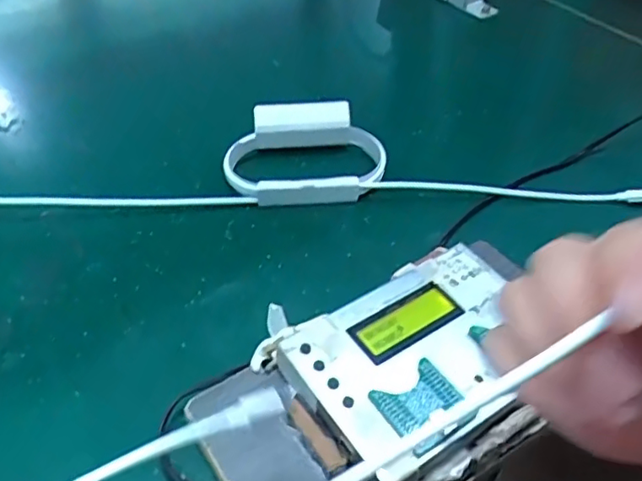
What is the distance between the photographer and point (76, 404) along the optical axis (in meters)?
0.346

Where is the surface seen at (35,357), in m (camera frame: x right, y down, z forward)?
(-0.184, 0.075, 0.367)

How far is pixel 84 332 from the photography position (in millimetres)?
381

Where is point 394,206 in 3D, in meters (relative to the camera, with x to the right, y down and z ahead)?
(0.058, -0.027, 0.472)

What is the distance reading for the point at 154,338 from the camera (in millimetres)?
380

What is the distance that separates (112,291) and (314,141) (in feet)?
0.705

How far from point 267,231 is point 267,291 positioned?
0.059 meters

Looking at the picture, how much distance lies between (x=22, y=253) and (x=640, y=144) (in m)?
0.540

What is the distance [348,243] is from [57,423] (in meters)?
0.235

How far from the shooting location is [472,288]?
0.357 m

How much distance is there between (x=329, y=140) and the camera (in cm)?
51.2

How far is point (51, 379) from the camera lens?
358 mm

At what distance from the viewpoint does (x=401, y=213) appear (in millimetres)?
469

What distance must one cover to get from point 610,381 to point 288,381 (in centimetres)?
20.1

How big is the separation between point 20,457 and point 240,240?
0.205m

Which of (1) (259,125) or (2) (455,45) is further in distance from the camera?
(2) (455,45)

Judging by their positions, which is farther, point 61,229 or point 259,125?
point 259,125

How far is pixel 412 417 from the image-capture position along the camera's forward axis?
0.968ft

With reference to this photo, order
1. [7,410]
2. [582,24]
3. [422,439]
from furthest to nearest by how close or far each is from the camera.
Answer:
[582,24] > [7,410] > [422,439]

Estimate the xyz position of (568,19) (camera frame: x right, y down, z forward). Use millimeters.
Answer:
(277, -247, 685)

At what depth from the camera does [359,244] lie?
44.8 cm

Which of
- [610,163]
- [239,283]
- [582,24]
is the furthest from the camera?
[582,24]
